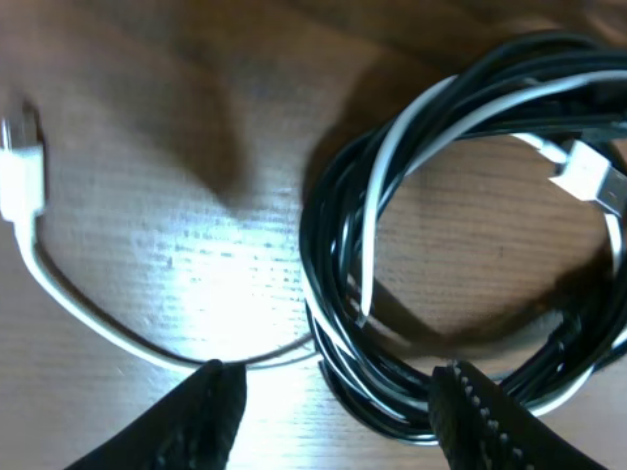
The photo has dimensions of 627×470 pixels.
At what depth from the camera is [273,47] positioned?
10.4 cm

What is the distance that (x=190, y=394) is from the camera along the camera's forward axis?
0.257ft

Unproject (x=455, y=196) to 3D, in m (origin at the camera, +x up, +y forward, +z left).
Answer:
(0.012, 0.128, -0.044)

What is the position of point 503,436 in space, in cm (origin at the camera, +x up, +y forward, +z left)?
(-3.3, 6.6, -3.1)

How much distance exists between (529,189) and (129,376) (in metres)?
0.143

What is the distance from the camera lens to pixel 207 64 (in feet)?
0.341

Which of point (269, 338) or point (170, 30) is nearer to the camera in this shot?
point (170, 30)

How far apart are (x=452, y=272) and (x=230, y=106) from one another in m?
0.087

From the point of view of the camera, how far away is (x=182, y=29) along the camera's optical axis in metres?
0.100

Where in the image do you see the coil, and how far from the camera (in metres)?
[506,222], 0.134 metres

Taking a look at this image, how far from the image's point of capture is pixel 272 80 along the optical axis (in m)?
0.107

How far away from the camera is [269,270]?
131 millimetres

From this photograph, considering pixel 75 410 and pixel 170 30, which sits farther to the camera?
pixel 75 410

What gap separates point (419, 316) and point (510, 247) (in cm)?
3.9

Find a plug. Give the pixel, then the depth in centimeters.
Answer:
(21, 171), 10.7 centimeters

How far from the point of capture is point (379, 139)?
0.343ft

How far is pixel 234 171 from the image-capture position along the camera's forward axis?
11.6 centimetres

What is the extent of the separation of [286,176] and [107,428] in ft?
0.364

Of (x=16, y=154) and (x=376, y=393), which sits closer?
(x=16, y=154)
